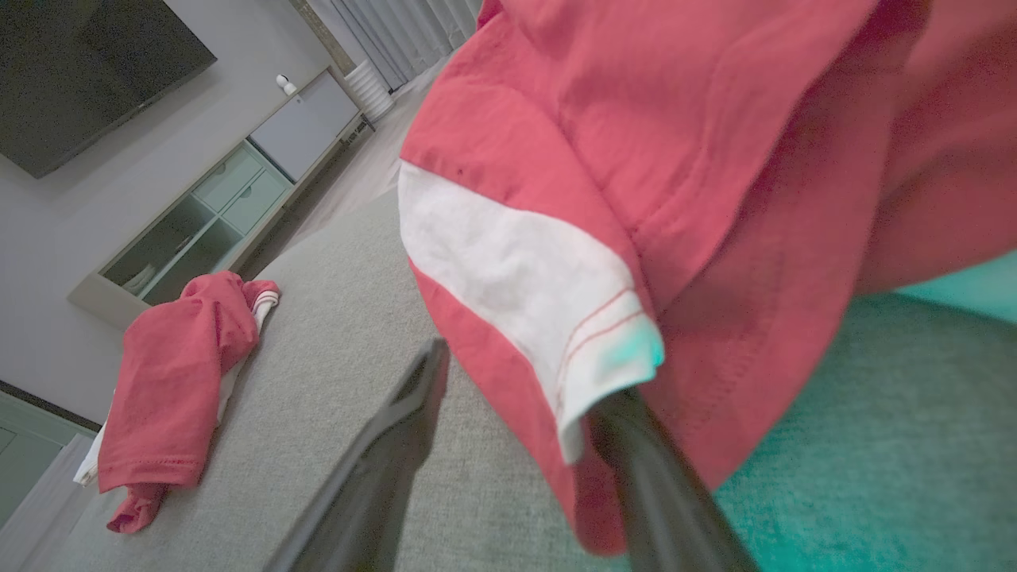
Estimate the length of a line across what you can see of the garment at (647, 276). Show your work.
Physical size ≈ 14.9 cm
Opposite edges: (416, 276), (932, 276)
Size in pixels = 932 - 416 = 516 px
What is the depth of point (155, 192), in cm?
193.2
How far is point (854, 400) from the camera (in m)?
0.082
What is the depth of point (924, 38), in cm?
6.1
